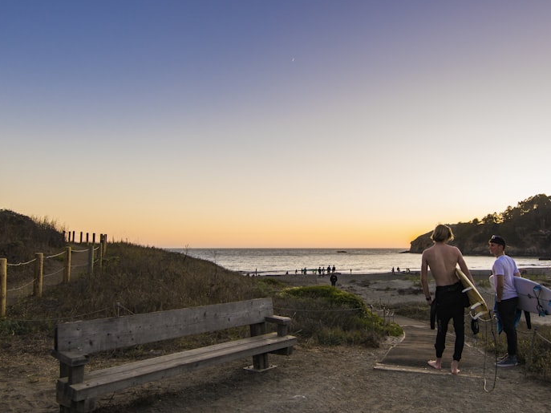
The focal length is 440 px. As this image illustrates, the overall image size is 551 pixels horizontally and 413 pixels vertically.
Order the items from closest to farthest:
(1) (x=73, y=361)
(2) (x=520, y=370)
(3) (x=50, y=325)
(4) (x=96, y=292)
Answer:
(1) (x=73, y=361)
(2) (x=520, y=370)
(3) (x=50, y=325)
(4) (x=96, y=292)

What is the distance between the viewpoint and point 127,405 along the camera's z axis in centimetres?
455

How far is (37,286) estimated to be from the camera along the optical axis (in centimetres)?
1113

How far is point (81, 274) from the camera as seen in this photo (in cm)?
1408

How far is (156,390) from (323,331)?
3.66 metres

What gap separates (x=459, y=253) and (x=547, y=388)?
6.23ft

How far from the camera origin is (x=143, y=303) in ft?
28.9

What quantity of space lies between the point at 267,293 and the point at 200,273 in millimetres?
2223

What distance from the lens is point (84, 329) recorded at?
429cm

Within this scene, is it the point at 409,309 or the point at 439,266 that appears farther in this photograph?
the point at 409,309

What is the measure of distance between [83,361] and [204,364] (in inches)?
49.9

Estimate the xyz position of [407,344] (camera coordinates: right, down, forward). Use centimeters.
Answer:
(241, 251, 789)

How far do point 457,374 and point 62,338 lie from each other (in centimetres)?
469

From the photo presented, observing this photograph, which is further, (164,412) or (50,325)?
(50,325)

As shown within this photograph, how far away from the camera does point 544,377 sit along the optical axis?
546 centimetres

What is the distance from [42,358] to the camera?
6431 mm

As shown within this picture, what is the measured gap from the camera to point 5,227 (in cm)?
1939

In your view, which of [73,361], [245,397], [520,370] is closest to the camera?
[73,361]

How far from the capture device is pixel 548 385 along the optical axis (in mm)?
5271

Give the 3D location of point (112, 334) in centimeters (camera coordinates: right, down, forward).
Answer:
(-163, 129, 448)

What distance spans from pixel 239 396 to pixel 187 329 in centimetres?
97

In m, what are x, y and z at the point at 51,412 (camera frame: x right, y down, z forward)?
(-2.18, 2.02, 4.37)

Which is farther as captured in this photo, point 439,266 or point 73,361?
point 439,266
